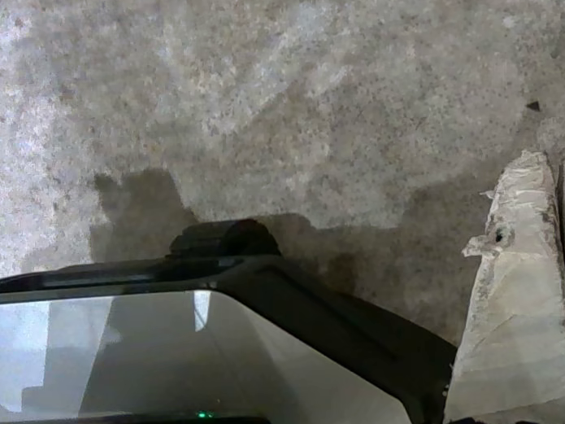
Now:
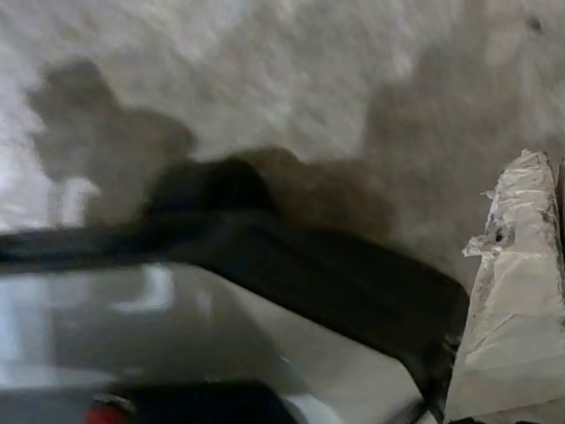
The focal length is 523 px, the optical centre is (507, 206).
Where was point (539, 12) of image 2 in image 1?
[538, 96]
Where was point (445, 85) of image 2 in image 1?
[453, 158]
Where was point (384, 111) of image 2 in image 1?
[396, 183]
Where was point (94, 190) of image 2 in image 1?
[119, 252]
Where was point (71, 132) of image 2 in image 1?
[106, 197]
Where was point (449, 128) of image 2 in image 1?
[456, 198]
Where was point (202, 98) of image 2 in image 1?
[231, 167]
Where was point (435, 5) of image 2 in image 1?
[447, 89]
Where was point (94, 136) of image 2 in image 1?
[126, 201]
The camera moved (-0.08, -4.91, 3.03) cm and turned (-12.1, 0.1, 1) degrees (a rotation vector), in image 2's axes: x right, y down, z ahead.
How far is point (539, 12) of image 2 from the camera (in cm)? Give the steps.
Same point in image 1: (538, 96)
Lens distortion: small
With the camera's turn undone = (538, 96) rotated by (12.1, -0.1, -1) degrees = (536, -27)
Shift in y = -27 - 12 = -39 px
Pixels from centre = -27 - 206 = -233 px
Depth = (focal length × move down - pixels from centre × move ahead) / shift = (523 × (-4.91) - (-233) × 3.03) / (-39) = (-2567.93 - (-705.99)) / (-39) = -1861.94 / (-39) = 47.7 cm
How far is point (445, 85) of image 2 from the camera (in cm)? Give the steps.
Same point in image 1: (453, 158)
Lens distortion: small
With the camera's turn undone = (453, 158) rotated by (12.1, -0.1, -1) degrees = (448, 44)
Shift in y = 44 - 85 = -41 px
Pixels from centre = 44 - 206 = -162 px
Depth = (focal length × move down - pixels from centre × move ahead) / shift = (523 × (-4.91) - (-162) × 3.03) / (-41) = (-2567.93 - (-490.86)) / (-41) = -2077.07 / (-41) = 50.7 cm
